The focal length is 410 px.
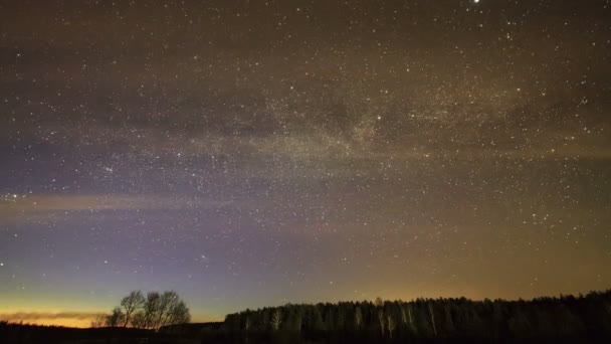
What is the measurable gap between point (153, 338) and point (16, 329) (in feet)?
59.4

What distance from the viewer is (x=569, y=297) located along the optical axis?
246ft

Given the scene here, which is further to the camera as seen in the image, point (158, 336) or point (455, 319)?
point (455, 319)

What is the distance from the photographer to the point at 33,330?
190ft

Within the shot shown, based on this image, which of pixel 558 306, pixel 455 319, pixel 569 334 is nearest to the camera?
pixel 569 334

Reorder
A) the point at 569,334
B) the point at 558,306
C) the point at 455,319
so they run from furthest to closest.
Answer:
the point at 455,319, the point at 558,306, the point at 569,334

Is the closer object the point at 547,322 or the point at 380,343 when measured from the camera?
the point at 547,322

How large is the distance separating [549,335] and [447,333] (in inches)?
747

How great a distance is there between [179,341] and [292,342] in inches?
771

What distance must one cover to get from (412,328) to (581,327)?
89.6 ft

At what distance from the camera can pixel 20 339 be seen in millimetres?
49156

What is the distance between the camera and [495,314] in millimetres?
65812

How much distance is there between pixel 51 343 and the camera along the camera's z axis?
4653 centimetres

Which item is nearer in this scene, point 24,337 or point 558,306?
point 24,337

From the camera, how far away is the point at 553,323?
182 feet

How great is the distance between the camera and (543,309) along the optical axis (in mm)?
66688

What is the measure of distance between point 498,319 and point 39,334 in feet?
222

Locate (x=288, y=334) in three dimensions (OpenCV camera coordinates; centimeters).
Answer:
(-309, 3025, 7600)

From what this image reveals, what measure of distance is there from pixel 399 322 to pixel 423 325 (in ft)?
24.6

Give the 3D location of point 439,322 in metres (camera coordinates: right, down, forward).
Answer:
(24.53, 27.47, 74.56)

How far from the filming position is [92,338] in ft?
184

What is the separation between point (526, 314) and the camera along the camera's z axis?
210ft

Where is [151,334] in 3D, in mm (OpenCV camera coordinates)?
(-26975, 28380, 71312)
